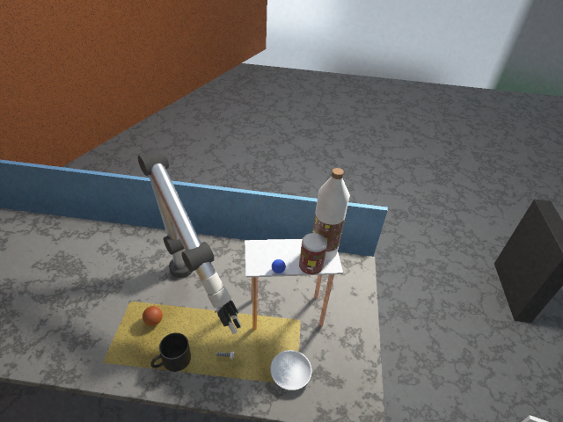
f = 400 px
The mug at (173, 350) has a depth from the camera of 4.3 feet.
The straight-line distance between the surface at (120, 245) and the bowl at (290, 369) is 2.8 feet.
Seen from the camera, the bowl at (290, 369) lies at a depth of 4.3 feet.
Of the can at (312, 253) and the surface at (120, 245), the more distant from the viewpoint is the surface at (120, 245).
